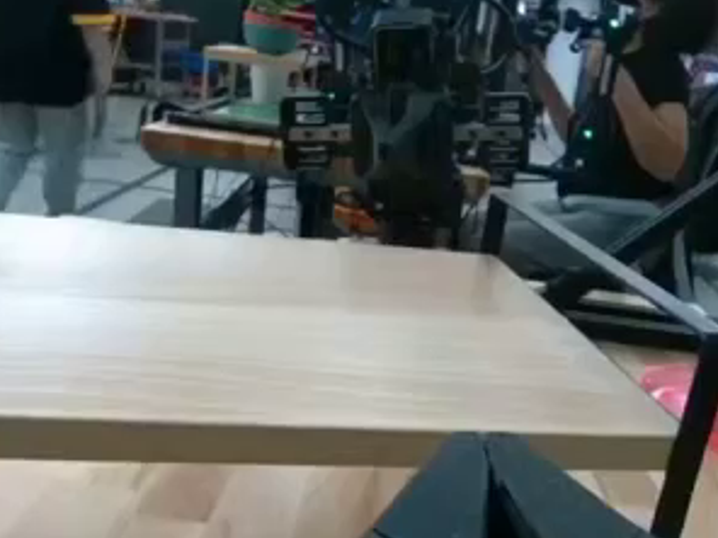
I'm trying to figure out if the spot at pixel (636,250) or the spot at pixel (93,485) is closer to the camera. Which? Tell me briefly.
I'd say the spot at pixel (93,485).

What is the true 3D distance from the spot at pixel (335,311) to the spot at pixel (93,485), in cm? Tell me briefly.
Around 21.3 centimetres.

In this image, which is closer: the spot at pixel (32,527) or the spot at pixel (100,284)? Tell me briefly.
The spot at pixel (100,284) sits closer.

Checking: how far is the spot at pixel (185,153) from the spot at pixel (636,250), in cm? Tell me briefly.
Straight line: 121.4 centimetres.

